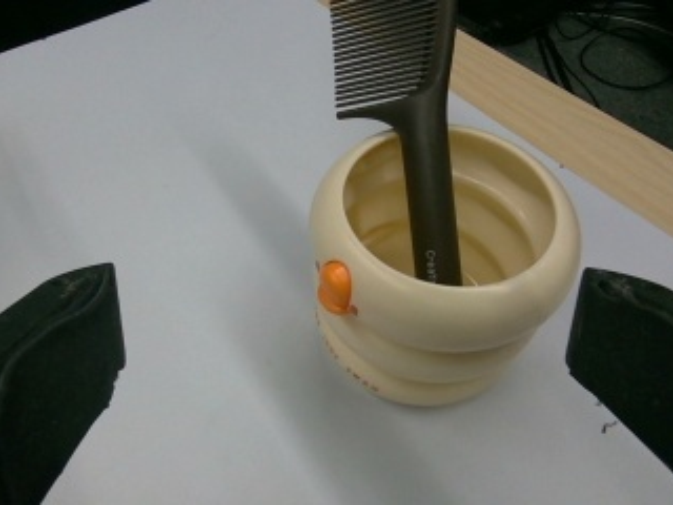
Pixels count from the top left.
Query: The cream ringed cup at 449,306 to the comb at 411,127, how far? Give it in inches. Just the number.
Result: 2.9
Query: The spot at 95,352 to the spot at 95,449, how far? Give it in inches. Just the number.
Result: 7.2
Query: The spot at 388,78 to the spot at 57,405, how far? Give it in inches. Just the number.
Result: 6.6
Query: The spot at 644,373 to the spot at 671,127, how far? Give it in inches. Just the number.
Result: 59.9
Query: Which one is closer up, the cream ringed cup at 449,306 or the spot at 95,449?
Result: cream ringed cup at 449,306
Query: Give the depth of the spot at 263,131 relative to the camera. Give it in inches. Just the number.
Result: 13.6
